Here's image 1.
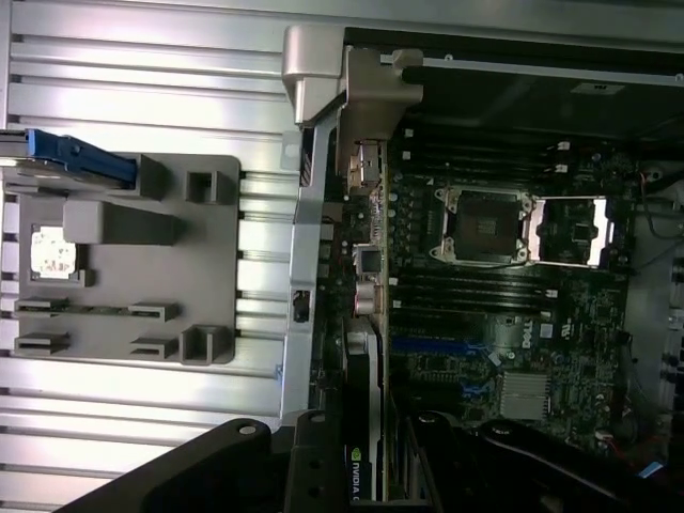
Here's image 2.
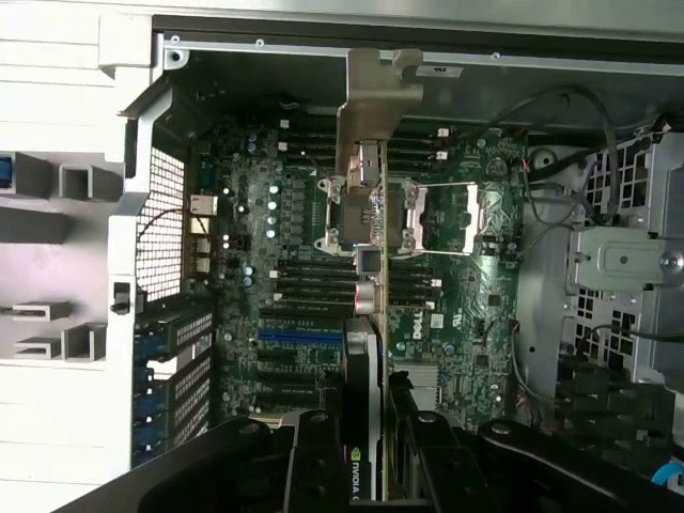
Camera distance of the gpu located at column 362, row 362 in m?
0.140
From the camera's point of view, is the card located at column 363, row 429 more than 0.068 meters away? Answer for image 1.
yes
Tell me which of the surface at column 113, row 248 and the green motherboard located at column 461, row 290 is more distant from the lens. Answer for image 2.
green motherboard located at column 461, row 290
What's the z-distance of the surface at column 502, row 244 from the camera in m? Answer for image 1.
0.397
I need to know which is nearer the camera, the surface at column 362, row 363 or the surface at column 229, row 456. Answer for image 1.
surface at column 229, row 456
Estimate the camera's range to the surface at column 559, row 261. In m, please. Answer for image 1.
0.398
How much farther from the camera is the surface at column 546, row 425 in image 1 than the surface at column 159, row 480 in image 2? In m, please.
0.327
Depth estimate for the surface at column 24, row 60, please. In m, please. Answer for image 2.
0.411
